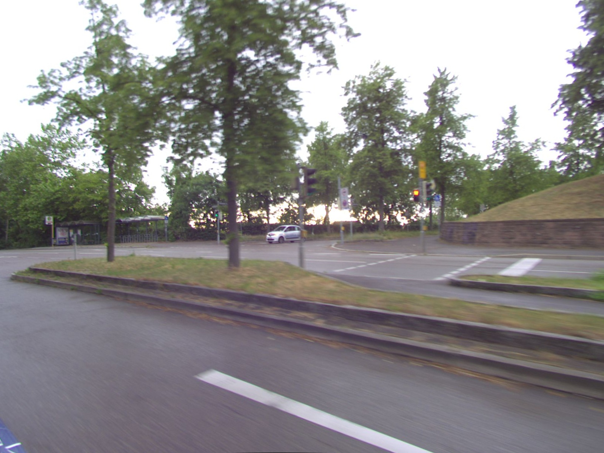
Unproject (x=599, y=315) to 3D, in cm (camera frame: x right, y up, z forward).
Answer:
(432, -126, 574)

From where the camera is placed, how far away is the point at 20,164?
145ft

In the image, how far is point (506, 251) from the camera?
16.6m

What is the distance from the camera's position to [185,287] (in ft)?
26.4

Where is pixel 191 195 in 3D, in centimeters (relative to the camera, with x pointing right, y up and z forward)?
(-1161, 315, 3885)

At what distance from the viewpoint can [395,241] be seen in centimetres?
2846

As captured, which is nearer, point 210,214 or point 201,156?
point 201,156

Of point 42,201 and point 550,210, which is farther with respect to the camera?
point 42,201

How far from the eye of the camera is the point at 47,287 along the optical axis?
10.3 metres

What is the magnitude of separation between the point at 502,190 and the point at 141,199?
128ft

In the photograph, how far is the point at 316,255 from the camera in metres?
20.7

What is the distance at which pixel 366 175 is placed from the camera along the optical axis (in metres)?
27.0

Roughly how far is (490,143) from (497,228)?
80.2ft

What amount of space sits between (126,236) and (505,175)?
1628 inches

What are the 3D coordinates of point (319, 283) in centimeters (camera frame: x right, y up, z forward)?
(38, -121, 828)

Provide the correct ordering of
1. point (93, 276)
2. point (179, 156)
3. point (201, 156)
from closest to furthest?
point (179, 156)
point (201, 156)
point (93, 276)

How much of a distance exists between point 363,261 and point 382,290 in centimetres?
810

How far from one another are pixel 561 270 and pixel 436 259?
4566 mm

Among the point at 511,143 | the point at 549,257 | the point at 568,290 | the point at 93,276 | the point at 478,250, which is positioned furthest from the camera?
the point at 511,143

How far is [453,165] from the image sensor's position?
1256 inches

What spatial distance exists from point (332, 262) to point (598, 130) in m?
20.1

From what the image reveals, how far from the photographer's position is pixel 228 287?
314 inches

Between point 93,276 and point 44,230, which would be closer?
point 93,276
